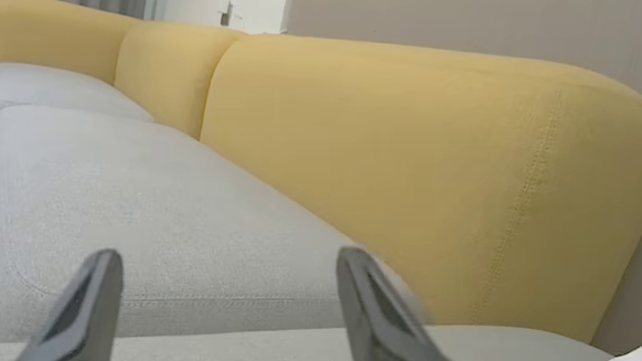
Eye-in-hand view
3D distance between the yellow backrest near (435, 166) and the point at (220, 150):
792 mm.
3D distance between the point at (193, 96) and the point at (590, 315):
1224 mm.
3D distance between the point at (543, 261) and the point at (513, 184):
117 mm.
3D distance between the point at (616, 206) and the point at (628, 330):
225 mm.
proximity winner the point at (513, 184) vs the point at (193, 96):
The point at (513, 184).
